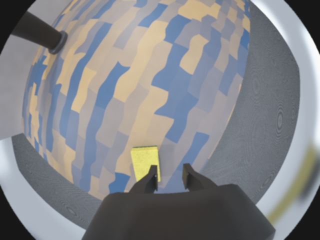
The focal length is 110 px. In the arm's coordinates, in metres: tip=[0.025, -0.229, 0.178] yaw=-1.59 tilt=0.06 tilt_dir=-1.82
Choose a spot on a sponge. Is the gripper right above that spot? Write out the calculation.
Sponge: pixel (144, 160)
Going straight down, the gripper lands at: (162, 140)
Offset right in the picture ≈ -0.041 m
Offset up in the picture ≈ -0.037 m
Picture right, in the arm's axes = (cos(yaw), sin(yaw)) = (cos(-1.59), sin(-1.59)) = (-0.019, -1.000)
Picture up, in the arm's axes = (-sin(yaw), cos(yaw)) = (1.000, -0.019)
Move = offset right × picture right + offset up × picture up = -0.041 × (-0.019, -1.000) + (-0.037) × (1.000, -0.019) = (-0.036, 0.042) m
Target = tip + move = (0.025, -0.229) + (-0.036, 0.042) = (-0.011, -0.187) m
Length of the move = √((-0.036)² + 0.042²) = 0.055 m
Lined up (within 0.02 m)? 0.055 ≥ 0.02, so no
